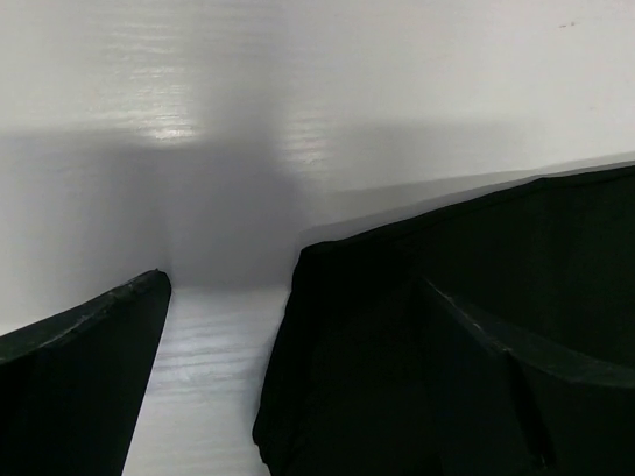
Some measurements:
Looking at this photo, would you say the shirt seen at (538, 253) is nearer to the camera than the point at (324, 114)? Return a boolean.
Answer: false
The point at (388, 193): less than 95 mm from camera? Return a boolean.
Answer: false
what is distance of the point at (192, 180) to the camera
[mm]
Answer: approximately 145 mm
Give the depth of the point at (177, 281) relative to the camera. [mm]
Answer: approximately 153 mm
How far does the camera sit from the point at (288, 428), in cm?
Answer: approximately 17.4 cm
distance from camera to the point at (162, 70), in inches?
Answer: approximately 5.3 in
